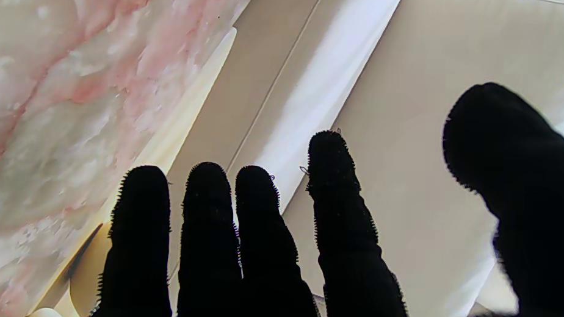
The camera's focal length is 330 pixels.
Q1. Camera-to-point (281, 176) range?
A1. That's 388mm.

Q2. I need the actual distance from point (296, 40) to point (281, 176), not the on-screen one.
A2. It's about 158mm.

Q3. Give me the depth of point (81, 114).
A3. Approximately 251mm.

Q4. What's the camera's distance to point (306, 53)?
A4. Looks like 384mm.

